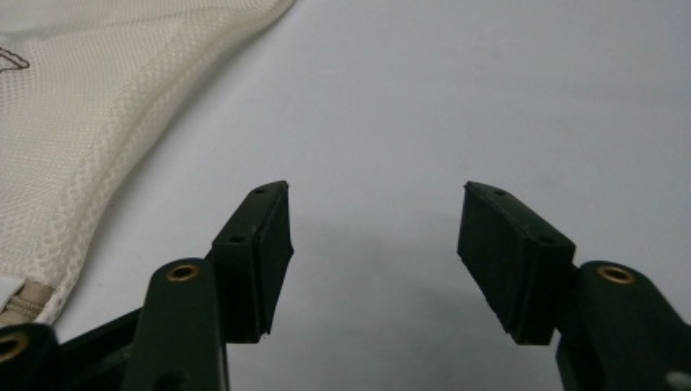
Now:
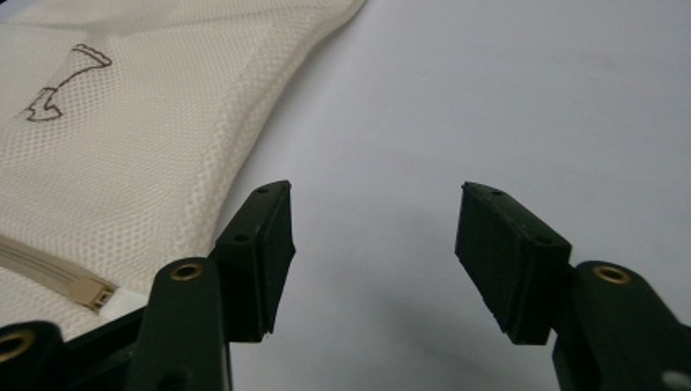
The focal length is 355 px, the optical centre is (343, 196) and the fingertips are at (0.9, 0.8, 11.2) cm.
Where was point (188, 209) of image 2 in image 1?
[72, 199]
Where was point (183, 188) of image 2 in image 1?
[74, 177]
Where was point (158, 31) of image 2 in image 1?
[81, 35]
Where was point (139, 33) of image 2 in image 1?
[60, 36]
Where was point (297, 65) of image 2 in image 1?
[209, 61]
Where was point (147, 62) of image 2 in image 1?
[66, 64]
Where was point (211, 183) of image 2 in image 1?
[98, 169]
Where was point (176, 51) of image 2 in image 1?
[96, 52]
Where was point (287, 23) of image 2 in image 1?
[198, 21]
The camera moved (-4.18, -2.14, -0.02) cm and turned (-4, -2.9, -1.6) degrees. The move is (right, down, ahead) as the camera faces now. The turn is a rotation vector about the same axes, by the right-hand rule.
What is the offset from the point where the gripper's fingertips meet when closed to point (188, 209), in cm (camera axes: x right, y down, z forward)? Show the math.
Match in image 1: (72, 199)
Lens distortion: small
Without the rotation = (72, 199) rotated by (4, 2.9, 1.6) degrees = (99, 167)
Parallax in x = 99 − 188 = -89 px
Pixels from centre = 99 − 343 = -244 px
Depth = (focal length × move right − pixels from centre × move ahead) / parallax = (355 × (-4.18) − (-244) × (-0.02)) / (-89) = (-1483.9 − 4.88) / (-89) = -1488.78 / (-89) = 16.7 cm
Right of the camera = (x − centre x) × depth / focal length = (188 − 343) × 16.7 / 355 = -7.3 cm
Down from the camera = (y − centre y) × depth / focal length = (209 − 196) × 16.7 / 355 = 0.6 cm
Offset = (right, down, depth) − fingertips = (-7.3, 0.6, 16.7) − (0.9, 0.8, 11.2) = (-8.2, -0.2, 5.5) cm
Would the fingertips close on that exact spot? no
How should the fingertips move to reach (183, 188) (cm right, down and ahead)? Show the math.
Match in image 1: (74, 177)
Lens distortion: small
Without the rotation = (74, 177) rotated by (4, 2.9, 1.6) degrees = (101, 146)
Parallax in x = 101 − 183 = -82 px
Pixels from centre = 101 − 343 = -242 px
Depth = (focal length × move right − pixels from centre × move ahead) / parallax = (355 × (-4.18) − (-242) × (-0.02)) / (-82) = (-1483.9 − 4.84) / (-82) = -1488.74 / (-82) = 18.2 cm
Right of the camera = (x − centre x) × depth / focal length = (183 − 343) × 18.2 / 355 = -8.2 cm
Down from the camera = (y − centre y) × depth / focal length = (188 − 196) × 18.2 / 355 = -0.4 cm
Offset = (right, down, depth) − fingertips = (-8.2, -0.4, 18.2) − (0.9, 0.8, 11.2) = (-9.1, -1.2, 7.0) cm
Would the fingertips close on that exact spot? no
